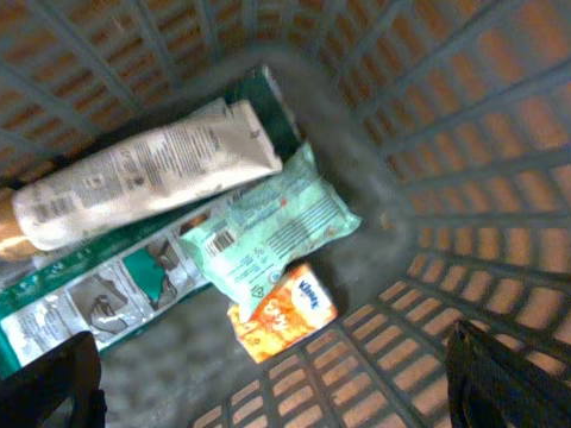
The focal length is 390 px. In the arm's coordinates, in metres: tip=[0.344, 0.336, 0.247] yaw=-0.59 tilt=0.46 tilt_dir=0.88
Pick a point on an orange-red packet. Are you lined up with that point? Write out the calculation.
Orange-red packet: at (295, 310)
Going straight down, the gripper lands at: (248, 261)
Offset right in the image ≈ 0.038 m
Offset up in the image ≈ -0.041 m
Image right, in the arm's axes = (cos(yaw), sin(yaw)) = (cos(-0.59), sin(-0.59)) = (0.831, -0.556)
Image up, in the arm's axes = (-sin(yaw), cos(yaw)) = (0.556, 0.831)
Move = offset right × image right + offset up × image up = 0.038 × (0.831, -0.556) + (-0.041) × (0.556, 0.831) = (0.009, -0.055) m
Goal = tip + move = (0.344, 0.336) + (0.009, -0.055) = (0.353, 0.281) m
Length of the move = √(0.009² + (-0.055)²) = 0.056 m
Lined up (within 0.02 m)? 0.056 ≥ 0.02, so no
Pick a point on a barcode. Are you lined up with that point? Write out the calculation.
Barcode: at (221, 241)
Going straight down, the gripper lands at: (248, 261)
Offset right in the image ≈ -0.020 m
Offset up in the image ≈ 0.014 m
Image right, in the arm's axes = (cos(yaw), sin(yaw)) = (cos(-0.59), sin(-0.59)) = (0.831, -0.556)
Image up, in the arm's axes = (-sin(yaw), cos(yaw)) = (0.556, 0.831)
Move = offset right × image right + offset up × image up = -0.020 × (0.831, -0.556) + 0.014 × (0.556, 0.831) = (-0.009, 0.023) m
Goal = tip + move = (0.344, 0.336) + (-0.009, 0.023) = (0.335, 0.359) m
Length of the move = √((-0.009)² + 0.023²) = 0.025 m
Lined up (within 0.02 m)? 0.025 ≥ 0.02, so no
